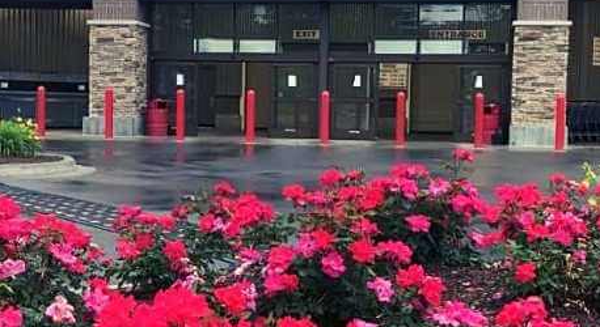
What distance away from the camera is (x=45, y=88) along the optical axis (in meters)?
30.0

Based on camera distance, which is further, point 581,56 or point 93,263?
point 581,56

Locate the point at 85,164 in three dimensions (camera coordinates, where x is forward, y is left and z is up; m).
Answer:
(17.53, 3.53, -0.01)

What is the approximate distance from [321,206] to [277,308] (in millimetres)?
906

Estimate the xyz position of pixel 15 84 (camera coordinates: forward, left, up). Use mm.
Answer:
(29883, 8015, 2231)

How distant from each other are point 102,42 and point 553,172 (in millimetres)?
13775

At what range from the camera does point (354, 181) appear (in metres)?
6.22

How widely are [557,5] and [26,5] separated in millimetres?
14232

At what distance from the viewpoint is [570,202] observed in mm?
6285

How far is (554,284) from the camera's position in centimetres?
536

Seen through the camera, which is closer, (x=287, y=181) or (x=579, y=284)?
(x=579, y=284)

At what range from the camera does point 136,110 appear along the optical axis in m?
27.4

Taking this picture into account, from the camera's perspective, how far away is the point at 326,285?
4.71m

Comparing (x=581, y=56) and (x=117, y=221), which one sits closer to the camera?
(x=117, y=221)

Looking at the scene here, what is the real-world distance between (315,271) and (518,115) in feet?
71.8

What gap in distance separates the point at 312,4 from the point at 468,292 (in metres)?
22.8

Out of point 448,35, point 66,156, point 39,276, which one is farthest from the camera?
point 448,35

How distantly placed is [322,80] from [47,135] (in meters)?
7.18

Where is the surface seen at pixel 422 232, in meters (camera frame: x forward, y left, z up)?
(6.11, -0.69, -0.39)

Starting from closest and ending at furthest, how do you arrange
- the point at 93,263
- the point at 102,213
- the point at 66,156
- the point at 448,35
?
the point at 93,263, the point at 102,213, the point at 66,156, the point at 448,35

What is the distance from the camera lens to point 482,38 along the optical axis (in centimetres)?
2741

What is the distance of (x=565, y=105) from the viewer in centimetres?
2514

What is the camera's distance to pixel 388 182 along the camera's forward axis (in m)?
6.13
